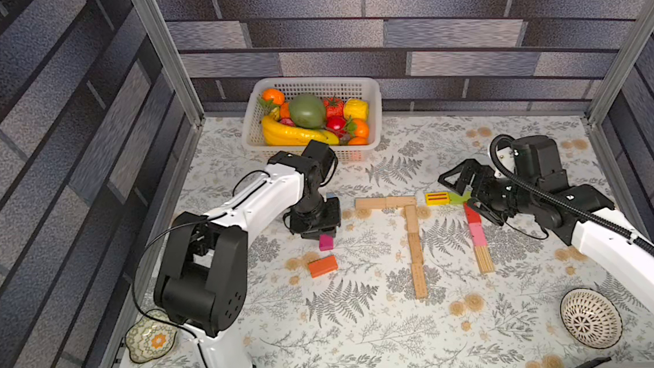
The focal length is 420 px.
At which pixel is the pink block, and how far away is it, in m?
(478, 238), 0.974 m
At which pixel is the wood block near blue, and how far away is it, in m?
(411, 212), 1.017 m
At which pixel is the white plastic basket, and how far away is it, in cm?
(368, 88), 117.1 cm
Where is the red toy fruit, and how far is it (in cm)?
(336, 108), 116.5 cm
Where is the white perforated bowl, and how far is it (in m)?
(589, 315), 0.849 m
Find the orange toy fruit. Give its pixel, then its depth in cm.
(275, 95), 114.9 cm
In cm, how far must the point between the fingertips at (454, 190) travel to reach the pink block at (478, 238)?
21.7
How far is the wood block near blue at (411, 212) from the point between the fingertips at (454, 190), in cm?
22.2
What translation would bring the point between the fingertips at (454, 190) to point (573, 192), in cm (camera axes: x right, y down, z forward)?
12.9, -1.9, -22.1
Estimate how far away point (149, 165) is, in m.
1.022
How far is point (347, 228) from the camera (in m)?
1.001
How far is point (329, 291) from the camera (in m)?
0.901
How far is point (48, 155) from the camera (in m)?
0.705
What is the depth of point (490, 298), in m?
0.894
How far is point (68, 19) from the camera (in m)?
0.751
